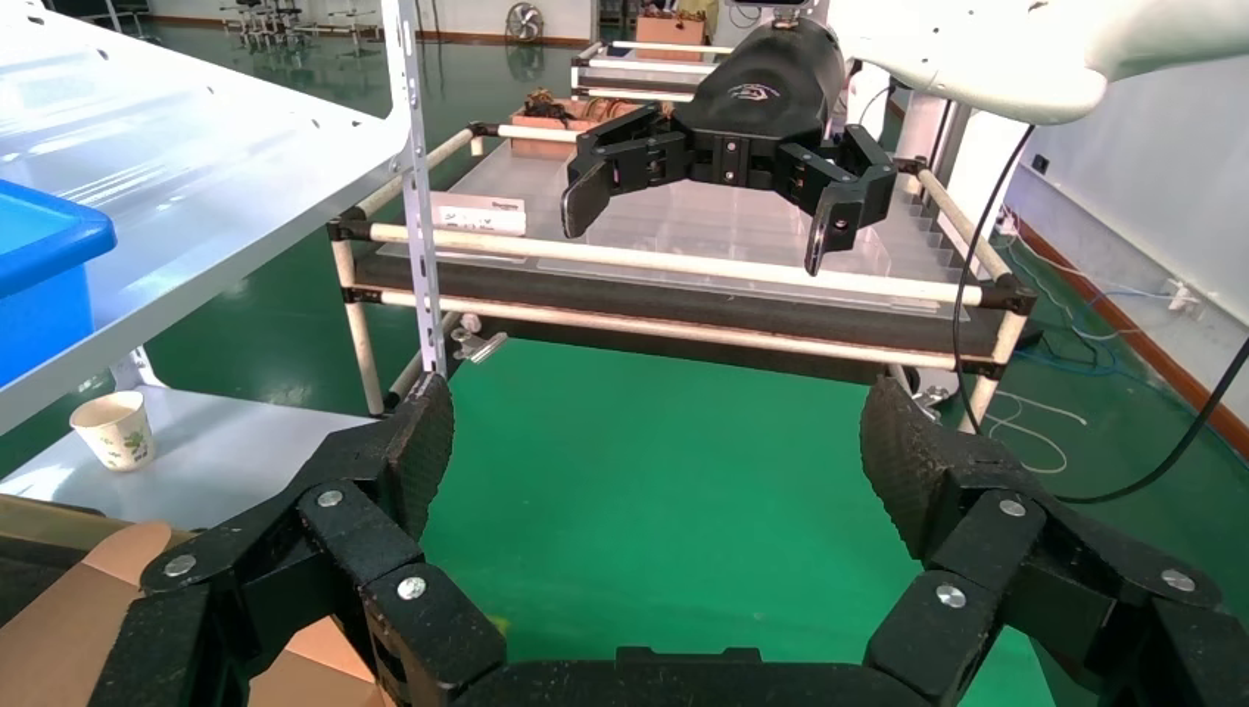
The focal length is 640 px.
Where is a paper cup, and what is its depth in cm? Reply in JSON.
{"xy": [111, 419], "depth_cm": 75.6}
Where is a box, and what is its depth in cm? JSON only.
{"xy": [53, 231], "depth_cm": 29.3}
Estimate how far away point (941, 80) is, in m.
0.497
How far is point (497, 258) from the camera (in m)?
1.067
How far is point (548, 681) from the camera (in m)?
0.070
